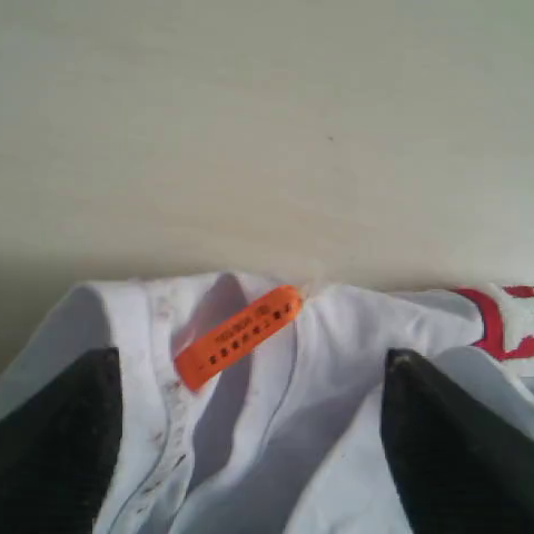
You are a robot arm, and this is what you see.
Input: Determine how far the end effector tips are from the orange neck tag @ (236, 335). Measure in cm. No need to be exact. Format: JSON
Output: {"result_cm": 8}
